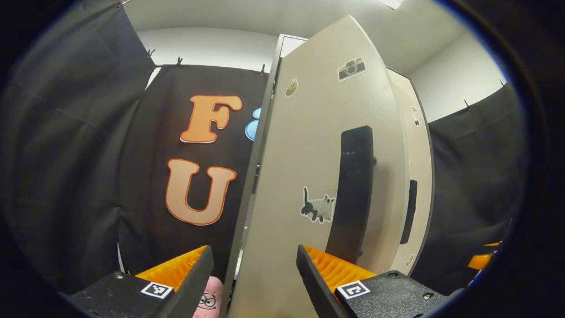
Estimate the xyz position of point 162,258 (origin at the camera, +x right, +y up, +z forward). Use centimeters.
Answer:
(-56.4, -55.9, 59.0)

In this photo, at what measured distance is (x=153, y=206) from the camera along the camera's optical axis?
2.026 ft

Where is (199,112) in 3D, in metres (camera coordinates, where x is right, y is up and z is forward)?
(-0.401, 0.262, 0.779)

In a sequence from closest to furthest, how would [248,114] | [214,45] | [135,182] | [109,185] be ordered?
[109,185]
[135,182]
[248,114]
[214,45]

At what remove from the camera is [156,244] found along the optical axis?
1.936ft

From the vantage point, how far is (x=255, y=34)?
4.699ft

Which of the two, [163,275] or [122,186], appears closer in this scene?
[163,275]

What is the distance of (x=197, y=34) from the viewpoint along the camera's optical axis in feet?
4.034

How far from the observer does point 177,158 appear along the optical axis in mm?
695

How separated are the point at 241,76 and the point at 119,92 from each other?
675mm

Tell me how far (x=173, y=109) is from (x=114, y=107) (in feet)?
1.064

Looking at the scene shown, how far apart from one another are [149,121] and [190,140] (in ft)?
0.822

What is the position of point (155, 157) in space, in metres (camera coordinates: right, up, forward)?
(-0.575, 0.007, 0.663)

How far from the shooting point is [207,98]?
2.667 feet

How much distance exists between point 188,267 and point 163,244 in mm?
798

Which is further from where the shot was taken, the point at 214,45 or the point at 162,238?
the point at 214,45

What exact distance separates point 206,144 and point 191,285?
2.474 feet

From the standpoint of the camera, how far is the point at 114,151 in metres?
0.490

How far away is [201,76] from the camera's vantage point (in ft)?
2.800

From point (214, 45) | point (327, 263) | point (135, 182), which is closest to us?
point (327, 263)

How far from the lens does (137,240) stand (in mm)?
526

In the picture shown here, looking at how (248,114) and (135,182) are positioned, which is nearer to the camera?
(135,182)

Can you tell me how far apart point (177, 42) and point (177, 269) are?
1.949 meters
